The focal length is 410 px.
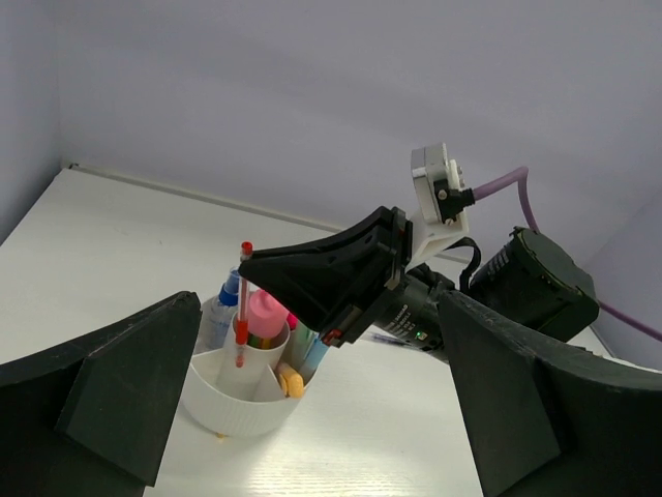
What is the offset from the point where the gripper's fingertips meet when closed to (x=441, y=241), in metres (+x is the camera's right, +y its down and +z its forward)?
(0.075, -0.024, 0.110)

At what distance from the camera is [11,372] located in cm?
7.6

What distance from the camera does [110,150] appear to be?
70.6 cm

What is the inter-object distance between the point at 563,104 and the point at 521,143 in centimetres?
9.6

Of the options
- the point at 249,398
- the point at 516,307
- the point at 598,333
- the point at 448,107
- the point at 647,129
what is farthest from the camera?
the point at 598,333

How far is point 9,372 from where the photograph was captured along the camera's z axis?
3.01 inches

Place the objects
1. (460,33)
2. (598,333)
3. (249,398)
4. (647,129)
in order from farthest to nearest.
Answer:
(598,333), (647,129), (460,33), (249,398)

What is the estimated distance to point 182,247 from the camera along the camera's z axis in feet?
2.038

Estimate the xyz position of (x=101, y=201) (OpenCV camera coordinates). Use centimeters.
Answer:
(-36.4, -8.3, 63.0)

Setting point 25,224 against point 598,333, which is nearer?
point 25,224

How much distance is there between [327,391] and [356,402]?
0.041 metres

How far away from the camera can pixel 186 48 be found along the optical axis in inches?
24.38

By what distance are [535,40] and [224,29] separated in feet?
1.663

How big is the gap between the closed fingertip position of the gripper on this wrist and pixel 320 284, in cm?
14.6

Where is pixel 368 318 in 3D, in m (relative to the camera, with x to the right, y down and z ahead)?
(0.024, 0.044, 0.280)

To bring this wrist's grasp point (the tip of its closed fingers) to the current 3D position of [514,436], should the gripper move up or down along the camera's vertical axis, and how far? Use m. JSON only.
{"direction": "down", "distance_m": 0.025}

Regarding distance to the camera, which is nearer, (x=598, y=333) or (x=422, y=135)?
(x=422, y=135)

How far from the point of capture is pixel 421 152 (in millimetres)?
264

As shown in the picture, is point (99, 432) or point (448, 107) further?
point (448, 107)

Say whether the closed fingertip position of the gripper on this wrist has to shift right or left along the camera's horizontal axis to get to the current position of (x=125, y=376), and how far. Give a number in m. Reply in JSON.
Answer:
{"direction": "left", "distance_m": 0.046}

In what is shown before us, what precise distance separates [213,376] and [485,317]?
36.6 cm

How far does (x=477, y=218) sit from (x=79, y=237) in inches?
29.85

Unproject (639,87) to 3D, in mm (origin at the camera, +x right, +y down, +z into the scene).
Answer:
(568, -309, 743)

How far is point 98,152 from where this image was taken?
70.4 centimetres

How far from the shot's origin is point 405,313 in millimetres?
284

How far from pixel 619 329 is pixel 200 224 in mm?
938

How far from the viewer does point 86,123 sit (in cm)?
67.1
